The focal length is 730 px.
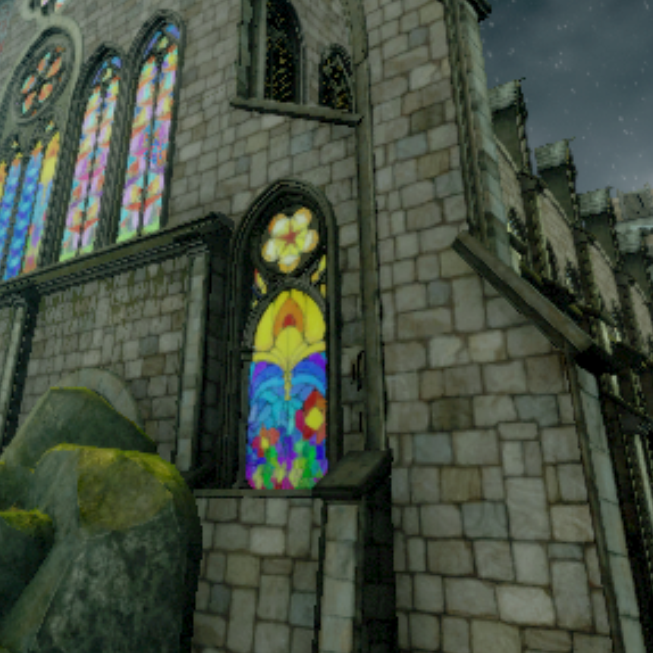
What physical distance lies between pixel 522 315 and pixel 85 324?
9103mm

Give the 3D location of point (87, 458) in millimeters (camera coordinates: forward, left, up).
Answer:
(10510, 3438, -1868)

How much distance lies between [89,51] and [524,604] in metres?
17.0

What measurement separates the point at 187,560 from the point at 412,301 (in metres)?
4.75

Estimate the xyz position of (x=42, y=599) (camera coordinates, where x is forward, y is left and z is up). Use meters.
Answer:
(9.26, 3.54, -3.32)

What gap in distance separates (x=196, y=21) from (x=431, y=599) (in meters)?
13.1

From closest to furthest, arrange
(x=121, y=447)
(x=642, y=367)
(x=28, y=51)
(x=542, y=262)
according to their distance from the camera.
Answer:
1. (x=121, y=447)
2. (x=28, y=51)
3. (x=642, y=367)
4. (x=542, y=262)

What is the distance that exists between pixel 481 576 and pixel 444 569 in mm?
444

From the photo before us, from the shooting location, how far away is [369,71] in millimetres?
12907

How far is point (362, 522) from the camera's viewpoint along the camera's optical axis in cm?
1000

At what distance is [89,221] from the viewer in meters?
31.9

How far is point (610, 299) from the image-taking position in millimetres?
39004

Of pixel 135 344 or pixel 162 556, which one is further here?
pixel 135 344

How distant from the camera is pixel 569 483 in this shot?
9.64 meters

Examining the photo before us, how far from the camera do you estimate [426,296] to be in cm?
1122

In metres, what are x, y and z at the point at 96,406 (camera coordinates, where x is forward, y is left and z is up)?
(12.67, 4.02, -1.38)

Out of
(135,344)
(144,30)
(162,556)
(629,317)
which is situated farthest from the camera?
(629,317)

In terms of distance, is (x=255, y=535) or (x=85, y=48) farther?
(x=85, y=48)

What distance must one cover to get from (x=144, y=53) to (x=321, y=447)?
38.1ft

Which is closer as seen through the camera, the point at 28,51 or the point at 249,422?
the point at 249,422

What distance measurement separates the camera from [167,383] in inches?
530

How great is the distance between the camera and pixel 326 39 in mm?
19475

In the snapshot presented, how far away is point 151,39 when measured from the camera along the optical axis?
58.5ft
